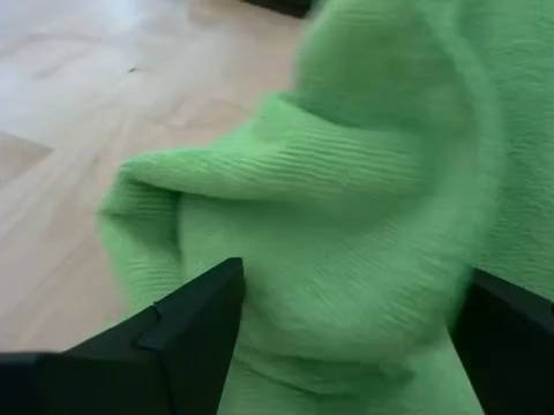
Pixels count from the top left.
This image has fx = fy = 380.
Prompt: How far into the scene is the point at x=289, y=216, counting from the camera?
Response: ~0.105 metres.

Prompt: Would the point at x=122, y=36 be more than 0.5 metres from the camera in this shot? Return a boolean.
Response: False

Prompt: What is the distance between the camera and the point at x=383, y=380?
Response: ~0.125 metres.

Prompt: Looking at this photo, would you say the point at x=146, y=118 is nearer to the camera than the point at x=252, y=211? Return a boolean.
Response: False

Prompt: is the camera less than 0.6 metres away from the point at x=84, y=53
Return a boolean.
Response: True

